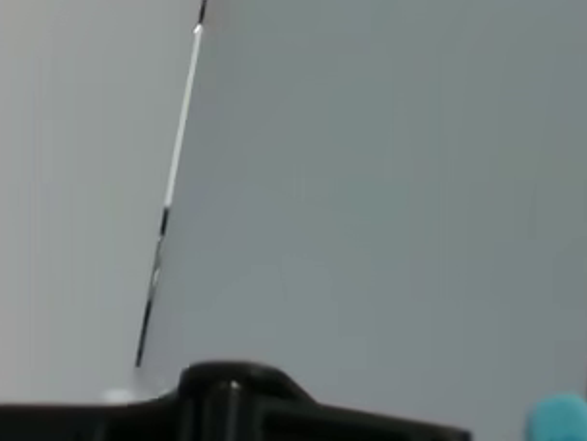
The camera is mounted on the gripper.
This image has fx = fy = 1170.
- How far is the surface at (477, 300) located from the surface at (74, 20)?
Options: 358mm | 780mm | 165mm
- 358mm
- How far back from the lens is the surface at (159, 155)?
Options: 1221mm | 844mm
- 844mm
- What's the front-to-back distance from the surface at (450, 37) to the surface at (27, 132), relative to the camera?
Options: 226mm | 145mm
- 145mm
